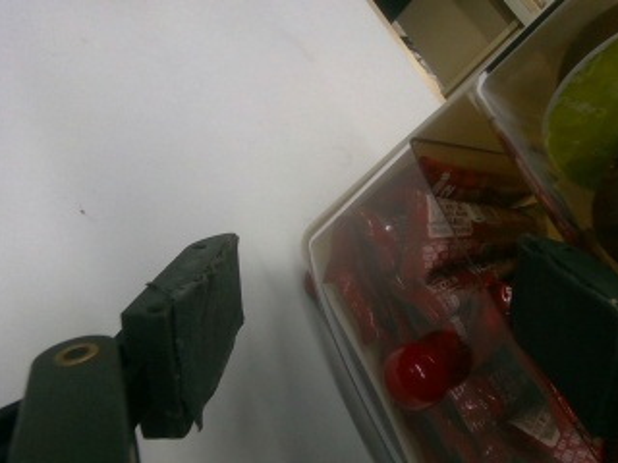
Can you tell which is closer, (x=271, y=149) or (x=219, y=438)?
(x=219, y=438)

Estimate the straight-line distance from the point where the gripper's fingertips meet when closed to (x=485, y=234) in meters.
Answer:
0.04

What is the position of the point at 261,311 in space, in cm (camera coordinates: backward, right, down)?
(-16.3, -1.8, 3.1)

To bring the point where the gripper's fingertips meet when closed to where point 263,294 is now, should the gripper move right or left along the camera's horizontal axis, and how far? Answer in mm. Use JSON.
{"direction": "left", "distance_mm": 35}

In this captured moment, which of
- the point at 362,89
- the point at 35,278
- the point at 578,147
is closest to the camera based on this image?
the point at 578,147

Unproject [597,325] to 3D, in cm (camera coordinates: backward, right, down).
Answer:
(-6.3, 4.6, 1.5)

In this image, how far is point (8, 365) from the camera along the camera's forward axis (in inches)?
4.38

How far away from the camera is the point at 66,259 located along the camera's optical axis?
5.25 inches

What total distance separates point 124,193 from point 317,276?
0.08m

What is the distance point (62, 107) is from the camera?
0.16m

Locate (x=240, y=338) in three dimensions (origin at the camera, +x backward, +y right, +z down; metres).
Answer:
(-0.151, -0.024, 0.038)

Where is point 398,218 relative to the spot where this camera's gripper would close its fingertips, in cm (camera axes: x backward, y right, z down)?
(-1.2, 1.0, -1.0)

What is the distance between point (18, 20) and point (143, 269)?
0.386ft

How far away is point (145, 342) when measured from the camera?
0.07 meters

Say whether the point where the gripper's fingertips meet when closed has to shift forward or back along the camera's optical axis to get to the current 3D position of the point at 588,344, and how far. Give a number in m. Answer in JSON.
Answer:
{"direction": "back", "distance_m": 0.046}

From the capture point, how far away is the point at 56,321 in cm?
12.3

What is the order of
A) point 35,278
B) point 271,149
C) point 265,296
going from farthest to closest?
point 271,149 > point 265,296 > point 35,278

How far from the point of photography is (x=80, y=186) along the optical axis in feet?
0.49

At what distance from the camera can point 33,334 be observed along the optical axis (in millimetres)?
118

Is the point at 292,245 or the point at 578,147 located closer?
the point at 578,147

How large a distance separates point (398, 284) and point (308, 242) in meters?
0.04

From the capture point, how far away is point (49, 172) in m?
0.15

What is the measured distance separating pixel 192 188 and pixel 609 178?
14.5cm

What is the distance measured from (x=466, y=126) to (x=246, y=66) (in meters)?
0.17

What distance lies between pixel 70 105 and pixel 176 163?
4.3cm

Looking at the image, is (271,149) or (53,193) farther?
(271,149)

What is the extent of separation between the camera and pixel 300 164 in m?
0.23
